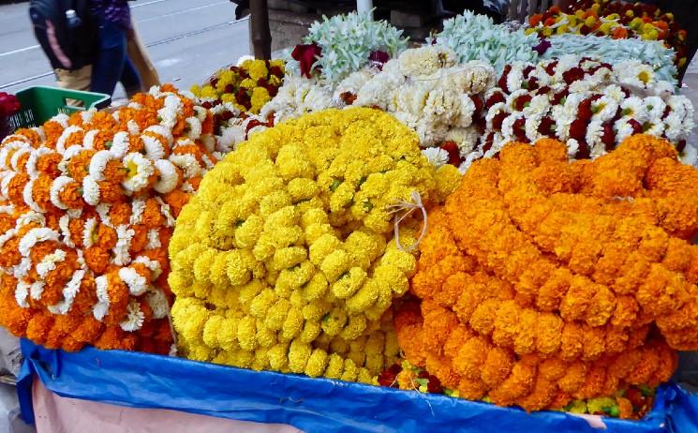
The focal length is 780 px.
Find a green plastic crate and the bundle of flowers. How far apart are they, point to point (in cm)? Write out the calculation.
Green plastic crate: at (52, 104), depth ~ 264.0 cm
Bundle of flowers: at (304, 246), depth ~ 170.7 cm
Difference across the image ~ 101.1 cm
Depth difference = 264.0 - 170.7 = 93.3 cm
Distance = sqrt(difference across the image**2 + depth difference**2) = sqrt(101.1**2 + 93.3**2) = 137.6 cm
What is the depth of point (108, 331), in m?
1.845
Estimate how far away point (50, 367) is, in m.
1.928
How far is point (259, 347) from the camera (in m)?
1.760
